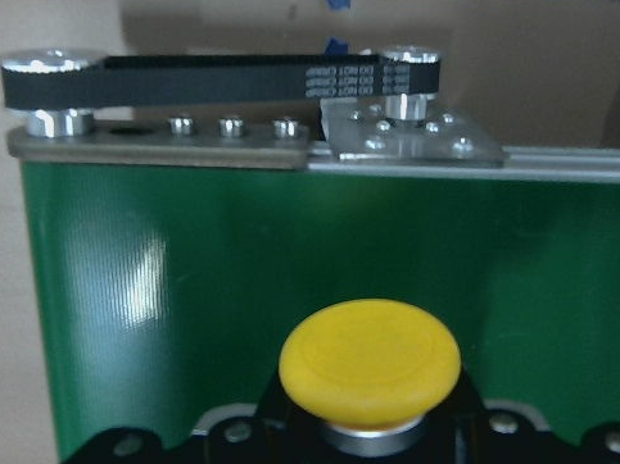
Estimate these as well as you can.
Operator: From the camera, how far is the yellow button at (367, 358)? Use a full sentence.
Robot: The estimated depth of the yellow button at (367, 358) from the camera is 4.9 inches.
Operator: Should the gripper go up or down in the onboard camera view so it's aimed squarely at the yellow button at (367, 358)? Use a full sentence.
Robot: For the fingers to point right at the yellow button at (367, 358), the wrist-cam view says move up.
